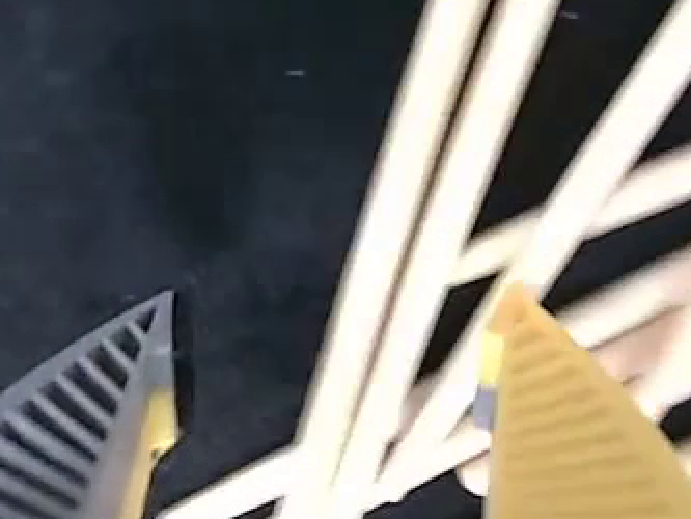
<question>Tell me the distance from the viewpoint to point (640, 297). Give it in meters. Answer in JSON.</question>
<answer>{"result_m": 0.133}</answer>
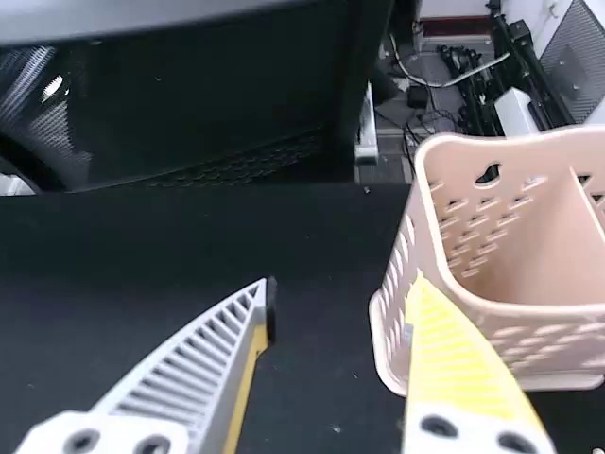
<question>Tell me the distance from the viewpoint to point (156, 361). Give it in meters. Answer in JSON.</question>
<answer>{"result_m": 0.093}</answer>
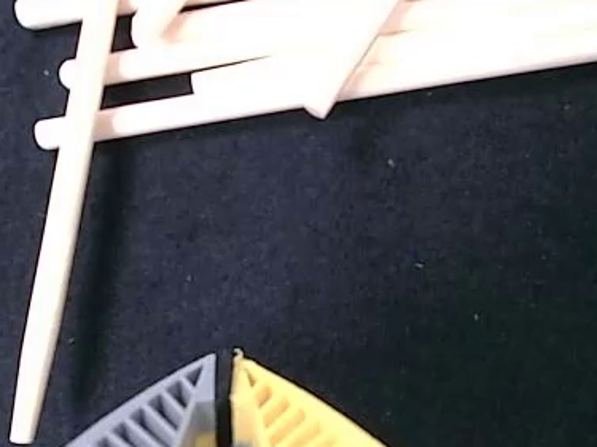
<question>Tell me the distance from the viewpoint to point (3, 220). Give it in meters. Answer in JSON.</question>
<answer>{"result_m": 0.138}</answer>
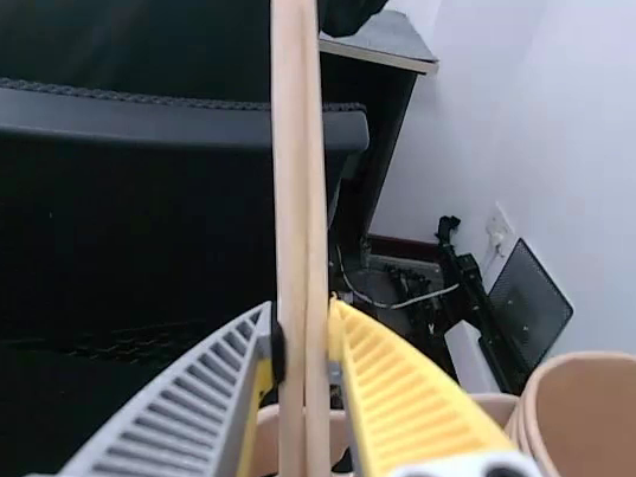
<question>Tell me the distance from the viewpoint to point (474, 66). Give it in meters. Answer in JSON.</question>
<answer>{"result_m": 1.471}</answer>
